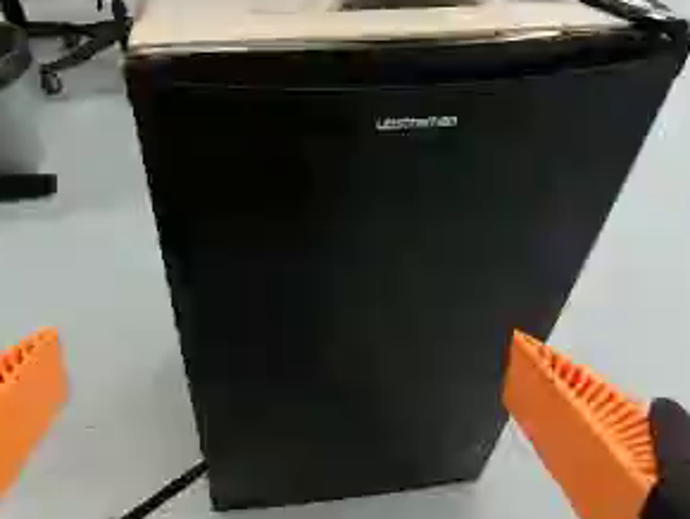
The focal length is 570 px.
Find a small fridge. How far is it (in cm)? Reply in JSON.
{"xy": [396, 110], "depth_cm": 47.3}
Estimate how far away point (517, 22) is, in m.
0.488
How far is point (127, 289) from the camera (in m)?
1.294
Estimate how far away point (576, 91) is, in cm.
48.4
